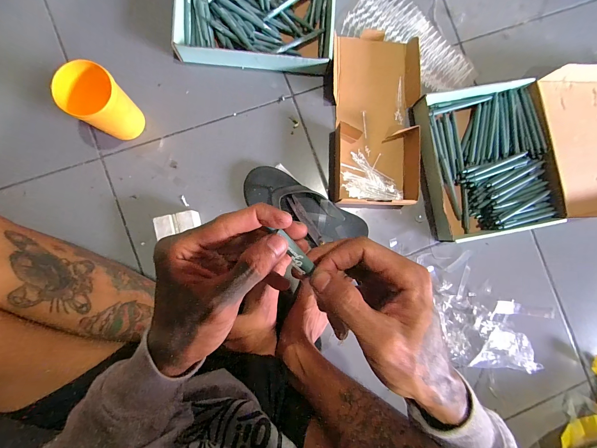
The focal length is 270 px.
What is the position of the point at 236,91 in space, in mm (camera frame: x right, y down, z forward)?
(-129, -275, 552)

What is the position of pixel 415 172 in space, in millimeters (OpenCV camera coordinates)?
(237, -105, 537)

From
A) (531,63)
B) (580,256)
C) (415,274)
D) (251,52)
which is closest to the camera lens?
(415,274)

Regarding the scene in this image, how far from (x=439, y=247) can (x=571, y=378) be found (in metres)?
0.39

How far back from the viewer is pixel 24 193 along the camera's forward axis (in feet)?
1.65

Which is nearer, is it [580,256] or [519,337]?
[519,337]

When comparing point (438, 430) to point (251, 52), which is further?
point (251, 52)

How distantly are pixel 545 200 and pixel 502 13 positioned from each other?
45.8 centimetres

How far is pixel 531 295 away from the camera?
572mm

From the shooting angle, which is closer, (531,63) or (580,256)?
(531,63)

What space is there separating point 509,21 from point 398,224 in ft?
1.84

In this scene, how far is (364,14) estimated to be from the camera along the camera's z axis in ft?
1.88

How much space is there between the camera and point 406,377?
0.555 ft

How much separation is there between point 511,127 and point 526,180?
0.12m

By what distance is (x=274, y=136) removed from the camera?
55.4cm

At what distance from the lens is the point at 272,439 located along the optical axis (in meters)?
0.30

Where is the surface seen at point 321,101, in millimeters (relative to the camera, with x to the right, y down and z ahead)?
(49, -258, 560)

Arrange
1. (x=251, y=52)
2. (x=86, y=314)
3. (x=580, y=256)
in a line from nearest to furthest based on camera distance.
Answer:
1. (x=86, y=314)
2. (x=251, y=52)
3. (x=580, y=256)

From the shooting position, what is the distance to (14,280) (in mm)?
229

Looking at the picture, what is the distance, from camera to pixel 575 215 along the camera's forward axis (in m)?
0.57

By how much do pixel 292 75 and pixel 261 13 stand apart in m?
0.13

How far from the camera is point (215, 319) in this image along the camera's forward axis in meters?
0.17

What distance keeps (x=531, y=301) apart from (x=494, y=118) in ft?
1.31
